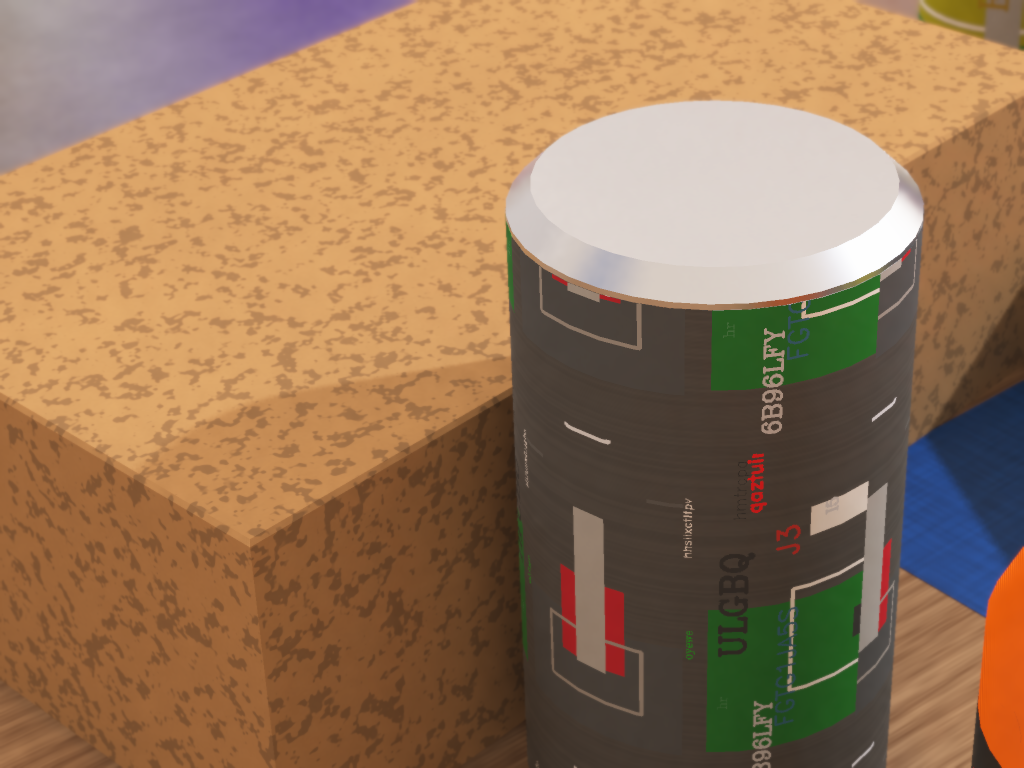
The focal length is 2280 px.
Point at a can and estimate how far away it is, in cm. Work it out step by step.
Pixel: (711, 437)
Endpoints: (514, 434), (908, 434)
Size in pixels = 908 − 514 = 394 px
Real size ≈ 6.4 cm
Distance = focal length × real size ÷ size in pixels = 2280 × 6.4 ÷ 394 = 37.0 cm
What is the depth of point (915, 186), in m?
0.361
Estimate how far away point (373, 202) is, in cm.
45.9
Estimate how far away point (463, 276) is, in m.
0.431
